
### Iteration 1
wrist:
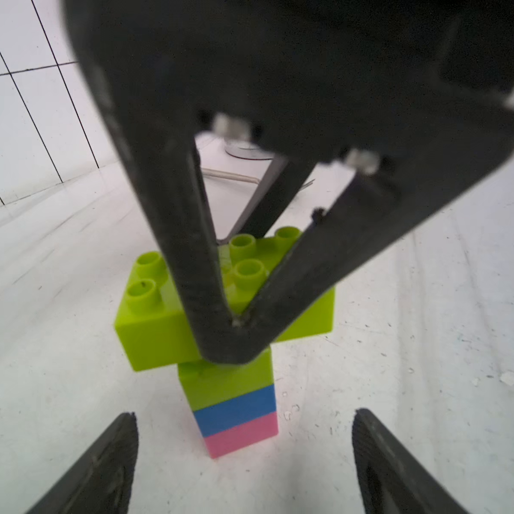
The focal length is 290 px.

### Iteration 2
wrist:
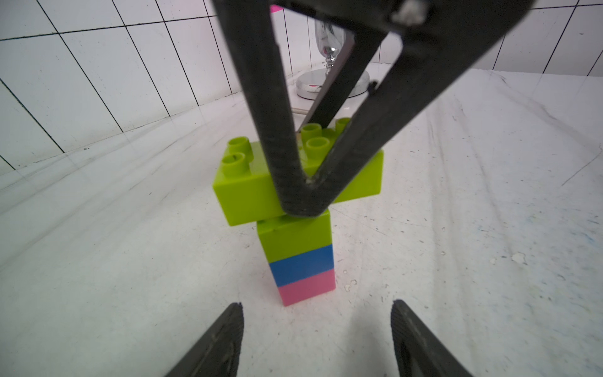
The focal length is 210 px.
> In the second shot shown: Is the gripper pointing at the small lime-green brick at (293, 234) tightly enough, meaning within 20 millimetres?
nope
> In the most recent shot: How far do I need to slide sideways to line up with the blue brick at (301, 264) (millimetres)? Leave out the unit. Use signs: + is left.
5
